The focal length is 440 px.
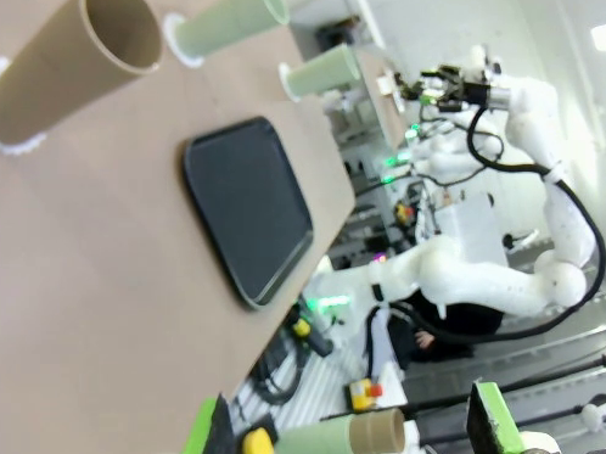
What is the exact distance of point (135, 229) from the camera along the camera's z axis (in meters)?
0.461

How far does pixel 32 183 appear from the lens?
1.142 ft

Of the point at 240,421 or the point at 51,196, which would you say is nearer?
the point at 51,196

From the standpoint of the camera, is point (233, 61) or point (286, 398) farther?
point (286, 398)

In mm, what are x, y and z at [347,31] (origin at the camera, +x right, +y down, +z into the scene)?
(441, -1989, 4193)

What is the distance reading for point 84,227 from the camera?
0.395 meters

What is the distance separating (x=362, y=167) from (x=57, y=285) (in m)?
2.717

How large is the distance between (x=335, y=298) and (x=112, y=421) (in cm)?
83.8

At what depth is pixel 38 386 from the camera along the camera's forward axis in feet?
0.980

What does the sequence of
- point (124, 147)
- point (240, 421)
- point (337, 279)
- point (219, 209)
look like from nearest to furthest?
point (124, 147) → point (219, 209) → point (240, 421) → point (337, 279)

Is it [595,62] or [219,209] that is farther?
[595,62]

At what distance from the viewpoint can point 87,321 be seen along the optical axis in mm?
368

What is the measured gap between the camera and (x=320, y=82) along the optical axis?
3.298 ft

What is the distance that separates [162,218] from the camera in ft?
1.663

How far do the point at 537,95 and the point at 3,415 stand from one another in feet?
3.728

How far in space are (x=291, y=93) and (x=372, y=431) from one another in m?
0.766

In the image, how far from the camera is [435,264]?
1027 mm

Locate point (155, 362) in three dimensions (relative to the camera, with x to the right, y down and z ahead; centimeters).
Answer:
(-15.5, 14.0, 43.2)

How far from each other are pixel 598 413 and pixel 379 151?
6.870ft

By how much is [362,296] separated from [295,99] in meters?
0.529

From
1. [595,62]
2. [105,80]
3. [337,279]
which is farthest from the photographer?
[595,62]

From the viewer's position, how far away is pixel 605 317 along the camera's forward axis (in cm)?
391.5

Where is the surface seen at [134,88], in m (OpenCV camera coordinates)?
(-0.212, -0.176, 0.514)
